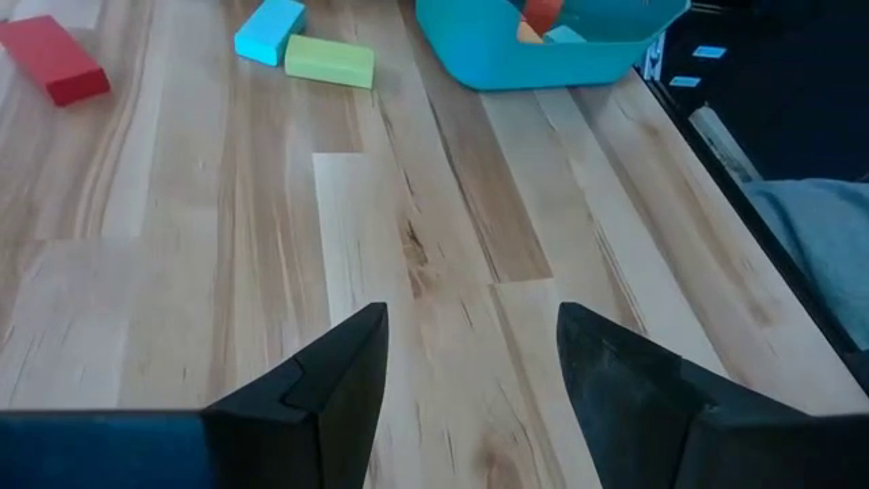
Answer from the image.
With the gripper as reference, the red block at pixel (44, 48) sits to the left.
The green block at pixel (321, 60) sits 26.3cm from the gripper's fingertips.
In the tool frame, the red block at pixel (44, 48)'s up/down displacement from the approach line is 7.8cm up.
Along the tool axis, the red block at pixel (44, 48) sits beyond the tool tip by 18.2cm.
